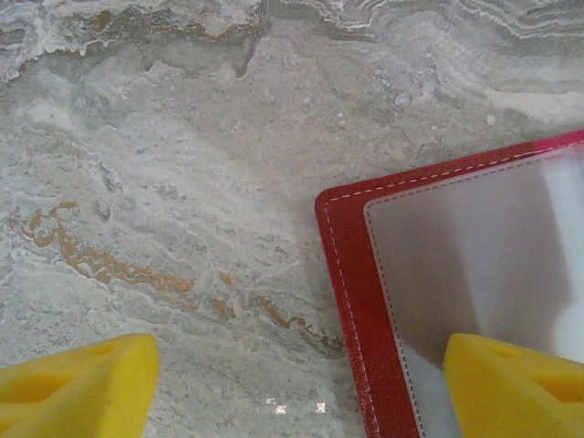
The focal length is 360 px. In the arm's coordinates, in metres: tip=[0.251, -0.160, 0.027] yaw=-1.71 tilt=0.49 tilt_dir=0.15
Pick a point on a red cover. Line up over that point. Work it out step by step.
Red cover: pixel (374, 349)
Going straight down, the gripper lands at: (308, 337)
Error right in the image: about 0.019 m
Error up in the image: about -0.001 m
Image right, in the arm's axes = (cos(yaw), sin(yaw)) = (cos(-1.71), sin(-1.71)) = (-0.139, -0.990)
Image up, in the arm's axes = (-sin(yaw), cos(yaw)) = (0.990, -0.139)
Move = error right * image right + error up * image up = 0.019 * (-0.139, -0.990) + (-0.001) * (0.990, -0.139) = (-0.004, -0.019) m
New position = tip + move = (0.251, -0.160) + (-0.004, -0.019) = (0.247, -0.179) m
Distance to move = sqrt((-0.004)^2 + (-0.019)^2) = 0.019 m
Lined up before moving (within 0.02 m)? 0.019 < 0.02, so yes
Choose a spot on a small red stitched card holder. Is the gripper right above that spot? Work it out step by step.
Small red stitched card holder: pixel (467, 245)
Going straight down, the gripper lands at: (308, 337)
Error right in the image: about 0.045 m
Error up in the image: about 0.027 m
Image right, in the arm's axes = (cos(yaw), sin(yaw)) = (cos(-1.71), sin(-1.71)) = (-0.139, -0.990)
Image up, in the arm's axes = (-sin(yaw), cos(yaw)) = (0.990, -0.139)
Move = error right * image right + error up * image up = 0.045 * (-0.139, -0.990) + 0.027 * (0.990, -0.139) = (0.020, -0.048) m
New position = tip + move = (0.251, -0.160) + (0.020, -0.048) = (0.271, -0.208) m
Distance to move = sqrt(0.020^2 + (-0.048)^2) = 0.052 m
Lined up (within 0.02 m)? 0.052 >= 0.02, so no
